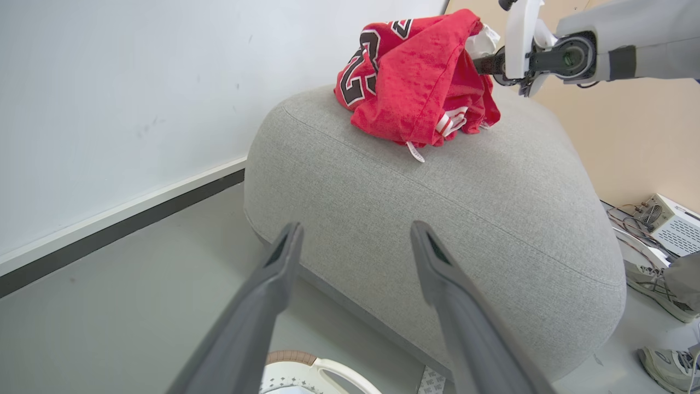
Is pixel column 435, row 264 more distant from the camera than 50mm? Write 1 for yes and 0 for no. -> 1
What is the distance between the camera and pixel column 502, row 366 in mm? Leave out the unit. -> 55
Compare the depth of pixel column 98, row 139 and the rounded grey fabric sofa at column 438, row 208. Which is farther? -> pixel column 98, row 139
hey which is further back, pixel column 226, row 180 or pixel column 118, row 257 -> pixel column 226, row 180
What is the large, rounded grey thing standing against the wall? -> A padded fabric seat
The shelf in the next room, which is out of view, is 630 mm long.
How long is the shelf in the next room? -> 630 mm
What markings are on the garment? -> It has large black numbers outlined in white.
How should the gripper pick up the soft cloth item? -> Pinch a fold and lift gently
